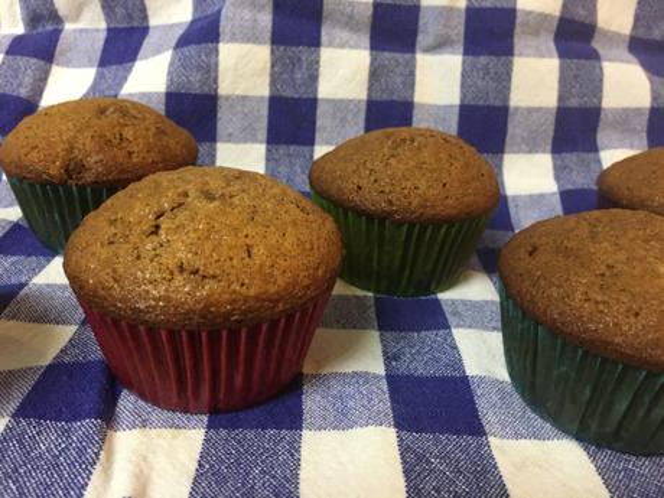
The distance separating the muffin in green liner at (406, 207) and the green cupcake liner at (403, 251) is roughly 19 millimeters.
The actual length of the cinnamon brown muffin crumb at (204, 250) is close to 75 millimeters.
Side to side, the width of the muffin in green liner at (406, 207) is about 63 millimeters.
